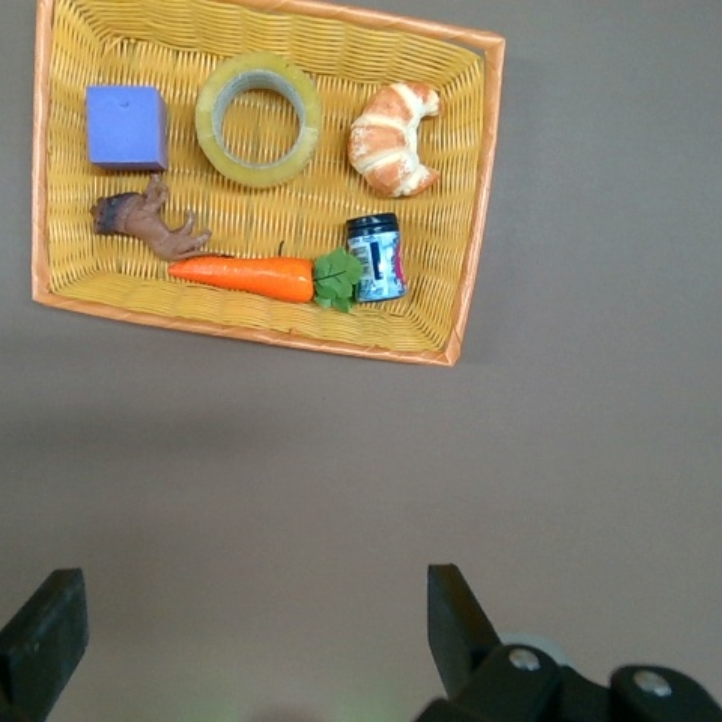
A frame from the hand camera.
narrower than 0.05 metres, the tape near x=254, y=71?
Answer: no
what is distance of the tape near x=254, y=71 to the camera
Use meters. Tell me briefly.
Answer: It's about 0.502 metres away.
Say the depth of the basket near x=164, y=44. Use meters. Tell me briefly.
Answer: Roughly 0.534 metres.
